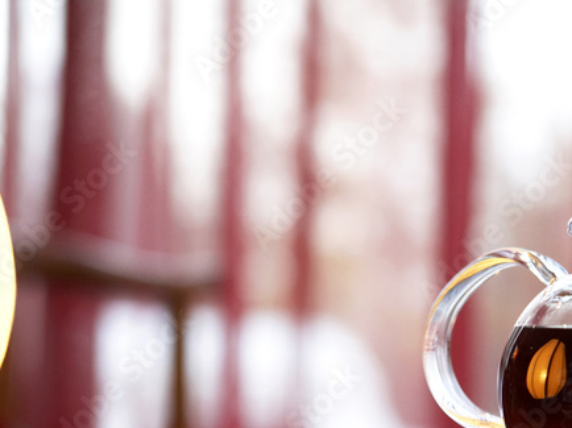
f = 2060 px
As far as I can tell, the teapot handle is 73 centimeters from the camera.
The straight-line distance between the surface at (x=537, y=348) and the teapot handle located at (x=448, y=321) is 5 centimeters.
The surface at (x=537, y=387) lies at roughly 69 centimeters from the camera.
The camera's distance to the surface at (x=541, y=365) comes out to 69 centimeters.
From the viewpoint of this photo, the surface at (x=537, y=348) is 70 centimeters away.
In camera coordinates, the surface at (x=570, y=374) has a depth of 68 centimeters.
